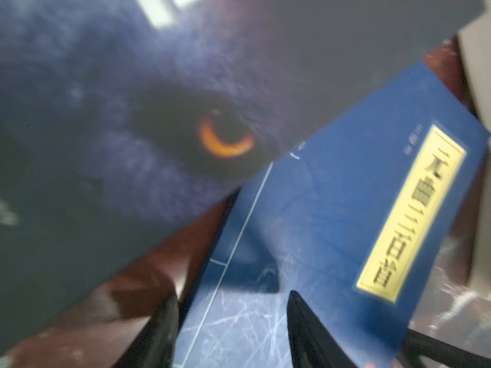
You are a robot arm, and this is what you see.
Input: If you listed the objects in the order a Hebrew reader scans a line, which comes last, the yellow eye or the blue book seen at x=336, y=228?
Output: the yellow eye
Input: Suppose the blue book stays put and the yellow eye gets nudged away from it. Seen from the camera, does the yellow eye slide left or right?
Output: left
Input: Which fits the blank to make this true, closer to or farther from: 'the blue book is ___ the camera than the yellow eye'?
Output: farther from
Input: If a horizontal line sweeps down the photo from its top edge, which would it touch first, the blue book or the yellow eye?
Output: the yellow eye
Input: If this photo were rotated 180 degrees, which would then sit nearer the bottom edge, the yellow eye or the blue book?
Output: the yellow eye
